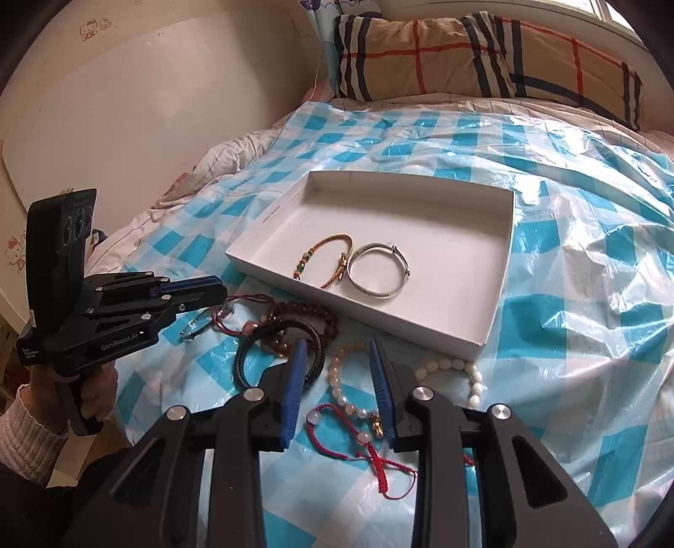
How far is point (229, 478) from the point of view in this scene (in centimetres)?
4.3

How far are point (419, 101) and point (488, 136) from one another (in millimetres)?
383

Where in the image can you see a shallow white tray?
(502,261)

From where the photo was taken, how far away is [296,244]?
0.319 m

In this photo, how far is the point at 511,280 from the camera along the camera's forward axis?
19.1cm

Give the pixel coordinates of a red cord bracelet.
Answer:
[228,312]

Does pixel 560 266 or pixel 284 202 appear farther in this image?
pixel 284 202

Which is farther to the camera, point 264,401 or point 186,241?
point 186,241

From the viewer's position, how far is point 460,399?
14.9cm

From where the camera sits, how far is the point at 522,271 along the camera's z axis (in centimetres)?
19.0

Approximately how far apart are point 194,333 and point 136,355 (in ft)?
0.365

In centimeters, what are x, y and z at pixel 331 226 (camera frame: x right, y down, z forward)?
(-0.8, -7.1, 31.9)

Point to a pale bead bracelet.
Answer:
(337, 371)

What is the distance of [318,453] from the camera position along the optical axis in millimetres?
146

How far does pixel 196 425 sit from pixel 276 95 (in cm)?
122.5

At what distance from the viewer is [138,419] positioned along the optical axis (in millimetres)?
174

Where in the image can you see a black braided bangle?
(244, 350)

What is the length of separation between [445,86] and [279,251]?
777 millimetres

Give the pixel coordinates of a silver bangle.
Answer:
[375, 291]

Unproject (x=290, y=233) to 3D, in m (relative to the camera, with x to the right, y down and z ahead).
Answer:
(-0.064, -0.066, 0.338)

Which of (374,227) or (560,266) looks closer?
(560,266)

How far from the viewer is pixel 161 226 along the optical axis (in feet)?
1.488

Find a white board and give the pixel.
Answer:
(127, 106)
